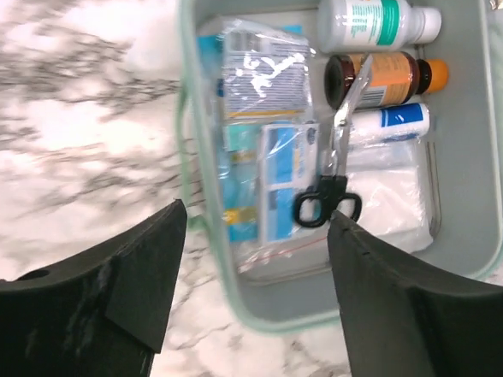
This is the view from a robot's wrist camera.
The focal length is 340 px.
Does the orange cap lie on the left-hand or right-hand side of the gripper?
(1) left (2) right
2

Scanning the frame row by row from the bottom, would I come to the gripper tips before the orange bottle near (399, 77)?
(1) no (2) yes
2

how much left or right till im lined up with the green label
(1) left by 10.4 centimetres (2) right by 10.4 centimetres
2

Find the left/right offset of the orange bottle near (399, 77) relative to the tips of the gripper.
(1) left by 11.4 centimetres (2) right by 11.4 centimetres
2

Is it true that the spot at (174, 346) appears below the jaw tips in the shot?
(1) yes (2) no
1

